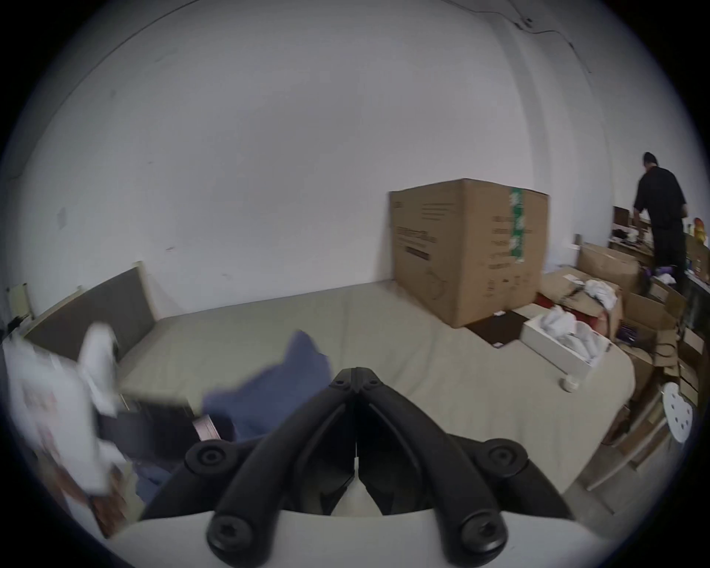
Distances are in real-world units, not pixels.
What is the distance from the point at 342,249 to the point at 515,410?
1.01 meters

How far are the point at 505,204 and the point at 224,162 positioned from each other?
49.18 inches

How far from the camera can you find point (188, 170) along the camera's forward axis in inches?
30.40

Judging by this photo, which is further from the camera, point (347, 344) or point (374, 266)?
point (374, 266)

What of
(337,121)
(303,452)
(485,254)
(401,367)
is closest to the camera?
(303,452)

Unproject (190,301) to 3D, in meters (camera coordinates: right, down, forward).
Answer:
(-0.961, 0.102, 0.982)

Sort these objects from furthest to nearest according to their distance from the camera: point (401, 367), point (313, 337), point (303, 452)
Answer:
point (313, 337), point (401, 367), point (303, 452)

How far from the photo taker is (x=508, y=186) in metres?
0.54

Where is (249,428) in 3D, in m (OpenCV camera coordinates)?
(-0.230, 0.314, 0.351)

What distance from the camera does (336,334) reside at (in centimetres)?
71.0

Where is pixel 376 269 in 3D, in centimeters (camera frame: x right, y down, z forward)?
(12.2, -8.4, 119.3)

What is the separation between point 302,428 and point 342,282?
1.11m

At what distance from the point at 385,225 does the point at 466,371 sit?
2.832ft

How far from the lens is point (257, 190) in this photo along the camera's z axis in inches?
35.89

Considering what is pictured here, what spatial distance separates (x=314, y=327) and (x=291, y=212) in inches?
23.24

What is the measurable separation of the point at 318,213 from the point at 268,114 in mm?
616

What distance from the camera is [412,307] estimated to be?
85.2cm

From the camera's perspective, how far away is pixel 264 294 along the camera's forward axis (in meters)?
1.08

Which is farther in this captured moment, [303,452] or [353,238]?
[353,238]

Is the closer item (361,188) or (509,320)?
(509,320)

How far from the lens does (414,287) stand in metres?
0.96

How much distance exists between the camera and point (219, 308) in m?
1.00

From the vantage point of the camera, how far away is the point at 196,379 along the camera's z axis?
485 millimetres
